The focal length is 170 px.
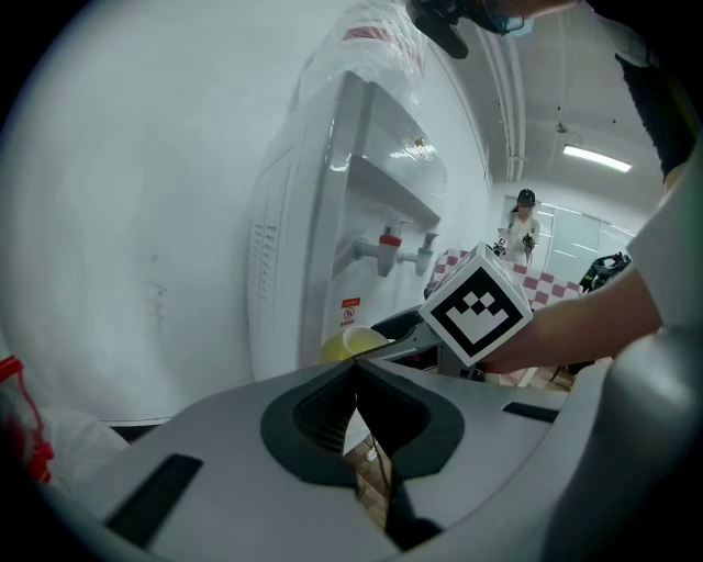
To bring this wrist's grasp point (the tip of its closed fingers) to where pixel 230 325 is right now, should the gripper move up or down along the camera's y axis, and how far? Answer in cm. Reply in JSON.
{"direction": "down", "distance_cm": 5.6}

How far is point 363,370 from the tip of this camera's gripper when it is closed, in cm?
1.8

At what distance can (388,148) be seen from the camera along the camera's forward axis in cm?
14.4

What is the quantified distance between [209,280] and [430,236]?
1.427ft

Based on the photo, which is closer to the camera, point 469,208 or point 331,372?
point 331,372

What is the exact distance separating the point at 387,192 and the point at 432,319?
157 mm

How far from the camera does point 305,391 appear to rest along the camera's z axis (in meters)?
0.07

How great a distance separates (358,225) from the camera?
0.19m

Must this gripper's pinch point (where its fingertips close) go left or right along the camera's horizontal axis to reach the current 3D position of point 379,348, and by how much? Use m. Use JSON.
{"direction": "right", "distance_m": 0.021}

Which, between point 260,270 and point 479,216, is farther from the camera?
point 479,216

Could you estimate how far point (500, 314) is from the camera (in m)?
0.09

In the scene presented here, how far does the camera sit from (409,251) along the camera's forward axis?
290 millimetres

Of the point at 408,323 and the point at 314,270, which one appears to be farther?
the point at 408,323

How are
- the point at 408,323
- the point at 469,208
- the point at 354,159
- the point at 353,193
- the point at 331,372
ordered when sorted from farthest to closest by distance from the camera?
the point at 469,208 > the point at 408,323 > the point at 353,193 > the point at 354,159 > the point at 331,372

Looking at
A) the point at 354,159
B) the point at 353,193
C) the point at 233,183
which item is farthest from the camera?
the point at 233,183

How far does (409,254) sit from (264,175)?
11.59 inches

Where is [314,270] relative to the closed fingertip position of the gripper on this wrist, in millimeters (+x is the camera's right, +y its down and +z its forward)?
(-40, -62, 28)

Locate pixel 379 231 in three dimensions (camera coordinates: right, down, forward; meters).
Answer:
(0.038, -0.070, 0.224)

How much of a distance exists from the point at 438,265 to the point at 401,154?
106.8 centimetres

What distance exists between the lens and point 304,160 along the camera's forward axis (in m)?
0.13

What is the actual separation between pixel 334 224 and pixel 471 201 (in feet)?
6.33

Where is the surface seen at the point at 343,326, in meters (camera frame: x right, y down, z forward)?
(-0.013, 0.065, 0.232)

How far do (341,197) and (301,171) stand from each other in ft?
0.17

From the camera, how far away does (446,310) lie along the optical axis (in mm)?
114

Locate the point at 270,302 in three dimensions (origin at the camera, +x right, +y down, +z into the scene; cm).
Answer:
(-11.2, 2.9, 21.2)

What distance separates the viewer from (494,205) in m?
2.54

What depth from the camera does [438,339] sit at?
5.16 inches
